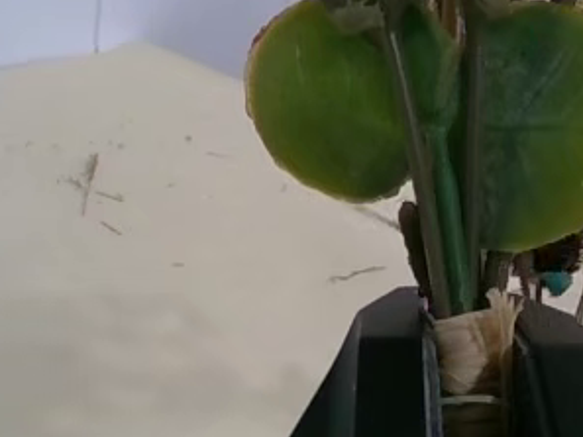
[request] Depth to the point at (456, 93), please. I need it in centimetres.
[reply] 9.1 centimetres
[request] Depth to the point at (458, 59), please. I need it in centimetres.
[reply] 9.2 centimetres
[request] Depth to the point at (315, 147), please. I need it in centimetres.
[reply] 9.8 centimetres
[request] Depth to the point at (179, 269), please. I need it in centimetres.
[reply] 51.6 centimetres
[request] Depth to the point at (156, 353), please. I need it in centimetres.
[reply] 43.7 centimetres
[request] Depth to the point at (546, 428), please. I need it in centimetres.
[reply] 6.6 centimetres
